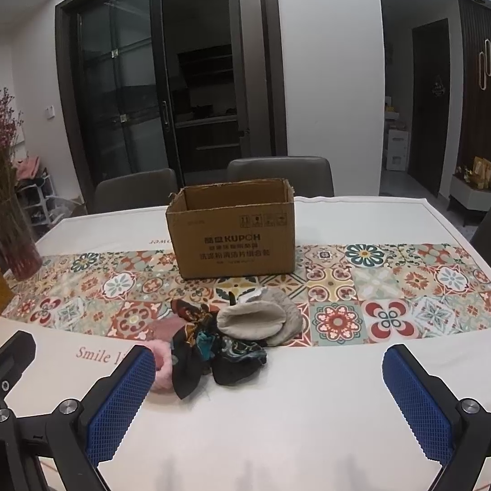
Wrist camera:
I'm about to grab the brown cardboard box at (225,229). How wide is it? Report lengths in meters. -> 0.227
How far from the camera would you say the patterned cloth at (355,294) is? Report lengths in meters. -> 0.493
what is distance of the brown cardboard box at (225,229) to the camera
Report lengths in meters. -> 0.487
